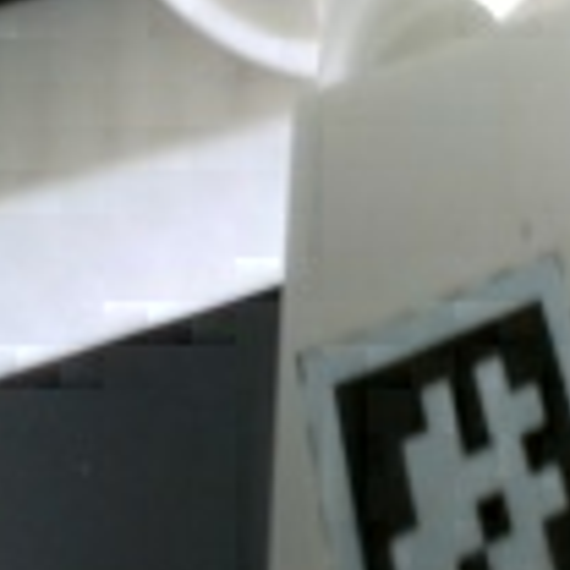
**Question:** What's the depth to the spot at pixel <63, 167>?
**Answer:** It's 0.14 m away.

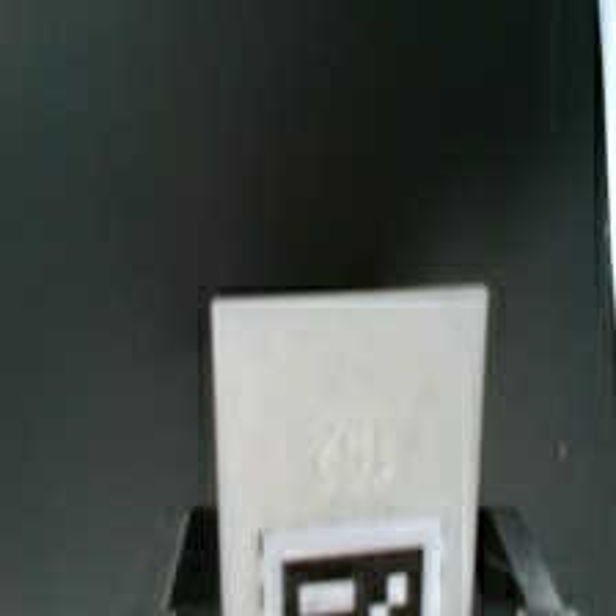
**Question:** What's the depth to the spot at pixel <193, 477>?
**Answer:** It's 0.11 m away.

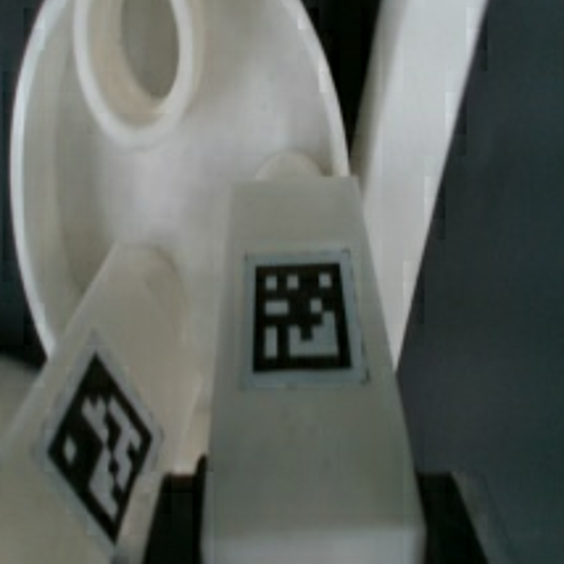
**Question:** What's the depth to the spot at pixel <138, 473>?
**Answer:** It's 0.11 m away.

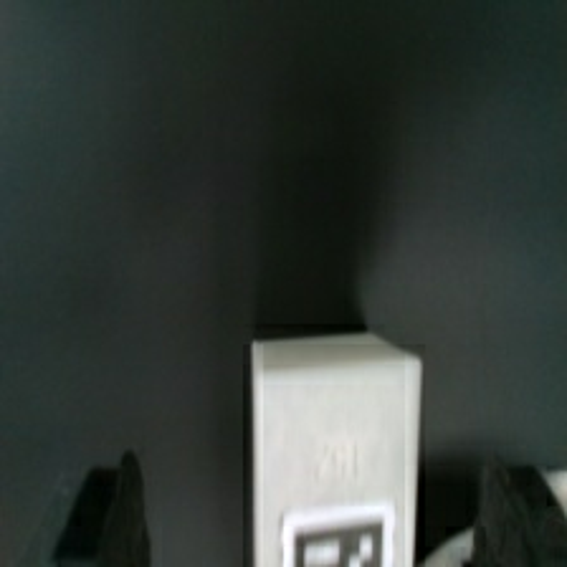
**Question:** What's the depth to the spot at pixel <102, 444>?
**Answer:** It's 0.12 m away.

